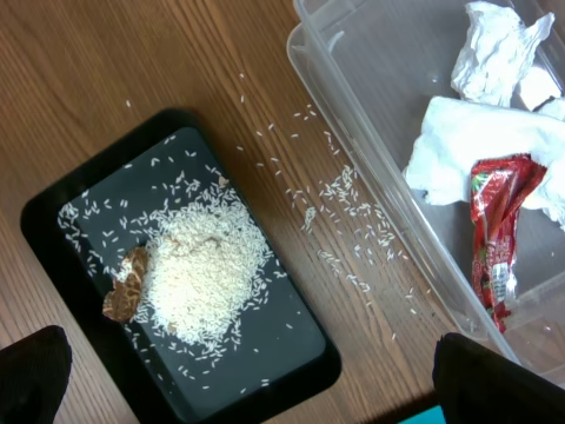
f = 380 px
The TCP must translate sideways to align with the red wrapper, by 0.197 m to the right.
